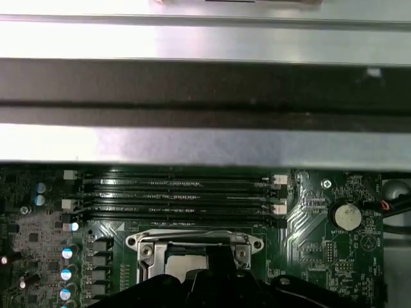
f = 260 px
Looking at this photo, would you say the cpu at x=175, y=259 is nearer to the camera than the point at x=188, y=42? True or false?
True.
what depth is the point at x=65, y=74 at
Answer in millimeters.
45 mm.
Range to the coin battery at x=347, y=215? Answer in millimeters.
186 mm.
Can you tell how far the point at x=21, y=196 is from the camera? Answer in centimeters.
19.2 cm.
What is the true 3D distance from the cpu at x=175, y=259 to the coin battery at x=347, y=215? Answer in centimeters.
13.0 cm.
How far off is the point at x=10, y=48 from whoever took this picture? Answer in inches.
8.8 in.
